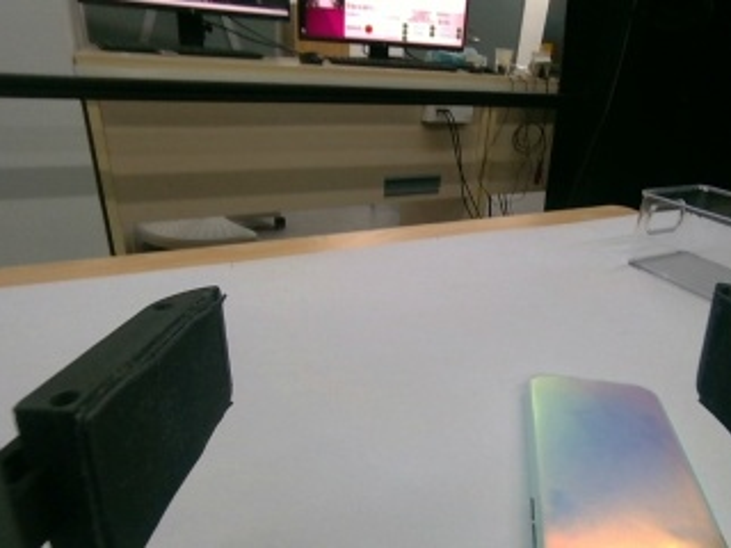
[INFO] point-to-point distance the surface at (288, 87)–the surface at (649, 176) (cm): 94.8
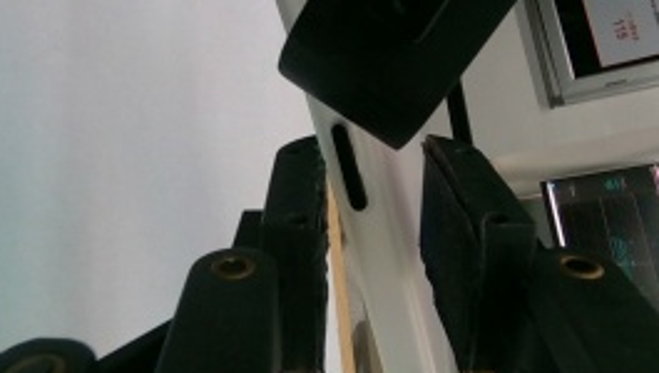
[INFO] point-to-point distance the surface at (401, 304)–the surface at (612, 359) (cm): 3.3
